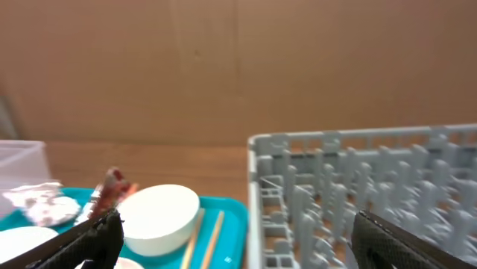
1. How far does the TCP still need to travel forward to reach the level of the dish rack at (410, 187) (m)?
0.273m or so.
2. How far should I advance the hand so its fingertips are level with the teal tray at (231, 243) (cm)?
Approximately 17.6cm.
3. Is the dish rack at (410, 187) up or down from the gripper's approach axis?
Move the gripper down.
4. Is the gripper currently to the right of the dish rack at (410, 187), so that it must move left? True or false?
false
